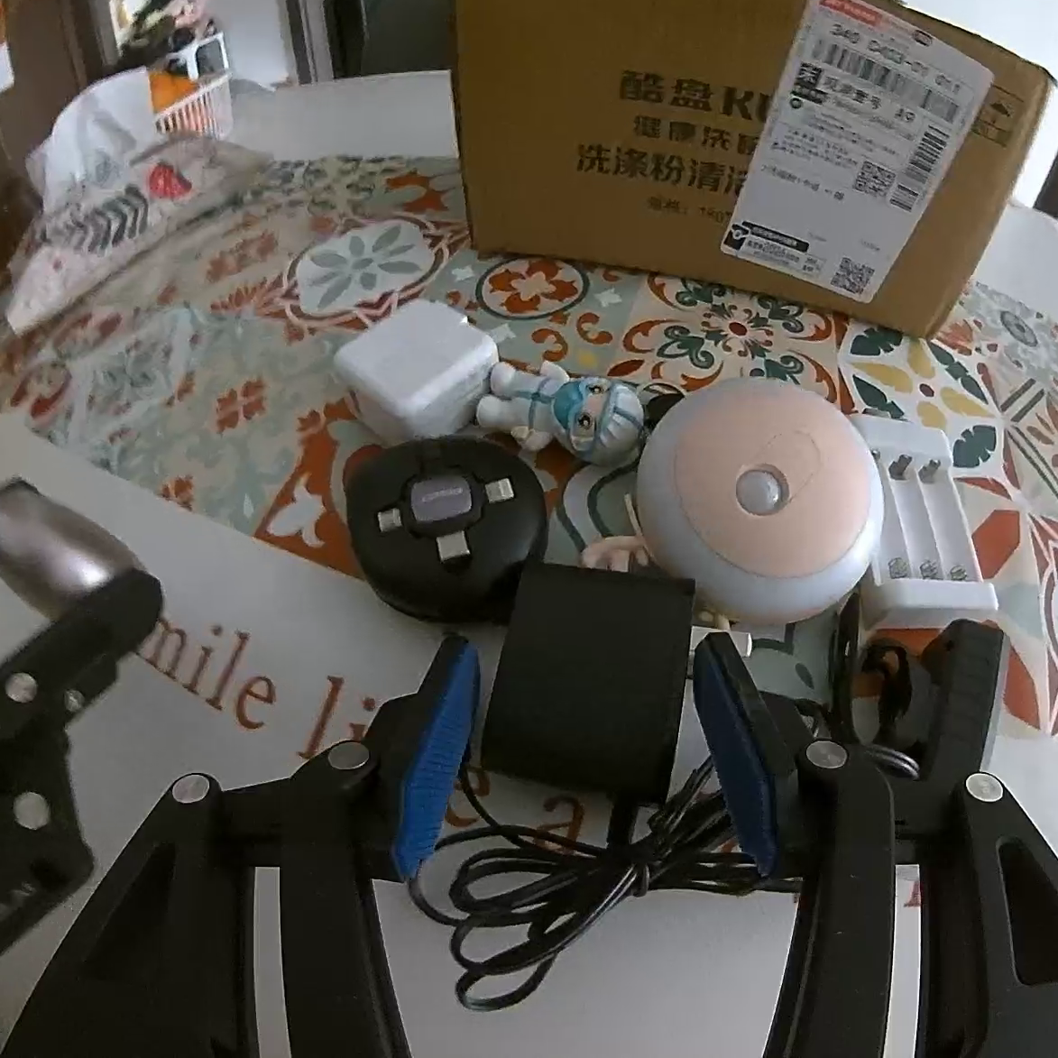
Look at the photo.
- Which direction, left or right from the camera's perspective, does the black power adapter travel if someone pushes it directly away from the white charger cube @ (416, 378)?
- Right.
- Taking min over x of the image's centre point and the white battery charger, which would be picked, the centre or the object?
- The centre.
- If the arm carries something sideways from the black power adapter to the white battery charger, which direction does it move across the picture, right or left?
- Right.
- If a laser pointer held at the black round hub put its dot on the pink round light, in which direction across the image was it shining, left or right?
- Right.
- If the picture were reflected across its vertical centre line, is the white charger cube @ (416, 378) then to the right or left of the pink round light?
- Right.
